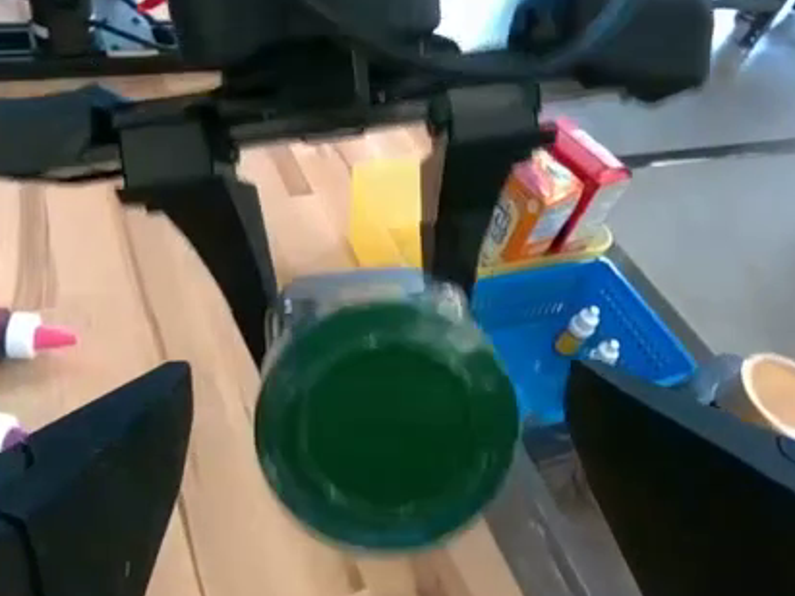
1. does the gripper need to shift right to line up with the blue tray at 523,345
Yep.
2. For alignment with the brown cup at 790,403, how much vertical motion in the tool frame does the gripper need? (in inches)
down by 5.0
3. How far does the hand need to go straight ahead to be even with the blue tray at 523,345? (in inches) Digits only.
13.7
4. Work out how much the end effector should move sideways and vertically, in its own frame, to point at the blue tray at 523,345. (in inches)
right by 5.2, then down by 6.3
